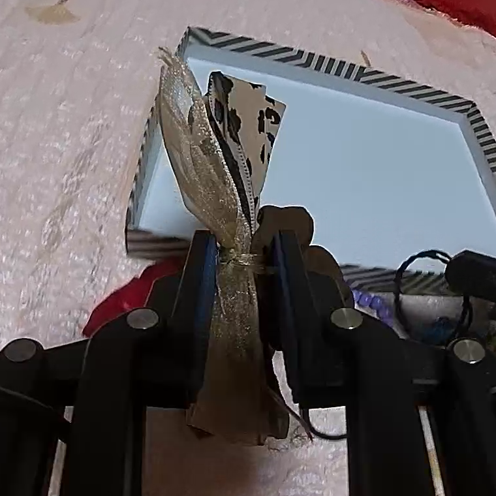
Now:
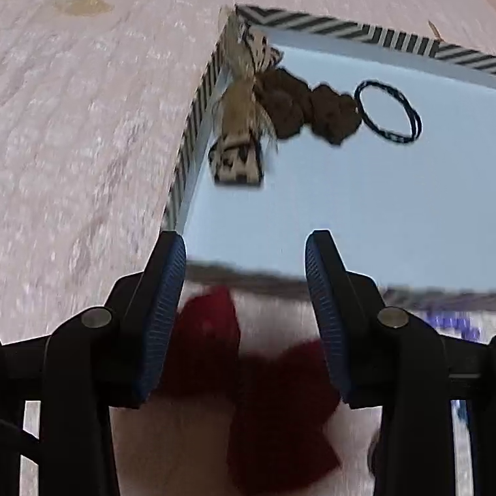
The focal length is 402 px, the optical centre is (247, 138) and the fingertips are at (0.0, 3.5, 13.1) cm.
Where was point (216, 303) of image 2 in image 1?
[170, 271]
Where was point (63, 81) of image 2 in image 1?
[34, 81]
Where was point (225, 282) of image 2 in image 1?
[181, 253]
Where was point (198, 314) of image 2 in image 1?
[155, 280]
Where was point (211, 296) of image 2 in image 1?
[164, 264]
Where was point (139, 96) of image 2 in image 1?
[103, 99]
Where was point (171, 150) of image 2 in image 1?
[131, 147]
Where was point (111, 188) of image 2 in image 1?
[79, 177]
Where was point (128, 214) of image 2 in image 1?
[94, 198]
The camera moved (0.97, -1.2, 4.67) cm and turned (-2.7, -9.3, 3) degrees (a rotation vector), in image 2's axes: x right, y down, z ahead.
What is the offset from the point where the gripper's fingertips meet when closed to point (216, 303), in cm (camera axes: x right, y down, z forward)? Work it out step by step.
In image 1: (170, 271)
Lens distortion: significant, but it mostly cancels in the depth
Without the rotation = (170, 271) rotated by (2.7, 9.3, -3) degrees = (243, 250)
Disparity in y = 250 − 303 = -53 px
Pixels from centre = 250 − 138 = 112 px
Depth = (focal length × move down − pixels from centre × move ahead) ÷ disparity = (402 × (-1.2) − 112 × 4.67) ÷ (-53) = (-482.4 − 523.04) ÷ (-53) = -1005.44 ÷ (-53) = 19.0 cm
Right of the camera ≈ -1.5 cm
Down from the camera ≈ 8.2 cm
From the fingertips = (right, down, depth) − fingertips = (-1.5, 8.2, 19.0) − (0.0, 3.5, 13.1) = (-1.5, 4.7, 5.9) cm
Would closing now pinch that exact spot? no
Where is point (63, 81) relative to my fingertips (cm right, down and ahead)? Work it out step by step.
In image 1: (34, 81)
Lens distortion: too large to triangulate
Estimated depth ≈ 30.1 cm
Right of the camera ≈ -15.0 cm
Down from the camera ≈ -4.7 cm
From the fingertips = (right, down, depth) − fingertips = (-15.0, -4.7, 30.1) − (0.0, 3.5, 13.1) = (-15.0, -8.2, 17.0) cm
Would closing now pinch that exact spot? no
